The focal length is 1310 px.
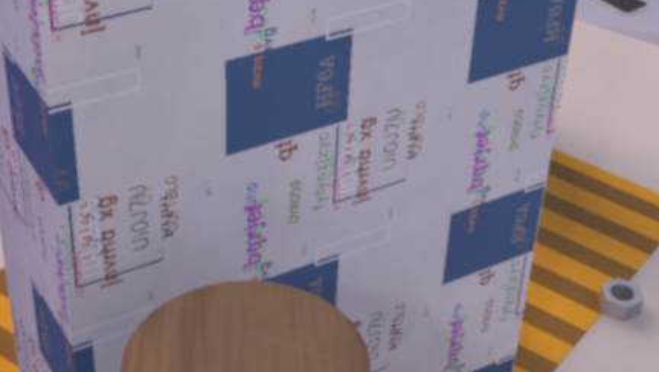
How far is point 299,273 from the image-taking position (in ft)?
1.370

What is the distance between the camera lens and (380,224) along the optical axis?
16.73 inches

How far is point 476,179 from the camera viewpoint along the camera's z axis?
437 millimetres

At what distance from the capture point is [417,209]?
0.430m

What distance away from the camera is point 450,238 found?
448 millimetres

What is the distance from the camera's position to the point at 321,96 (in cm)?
37.9

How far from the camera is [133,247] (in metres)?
0.375

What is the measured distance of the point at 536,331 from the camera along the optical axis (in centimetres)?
53.9

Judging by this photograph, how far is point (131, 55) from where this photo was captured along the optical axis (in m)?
0.337
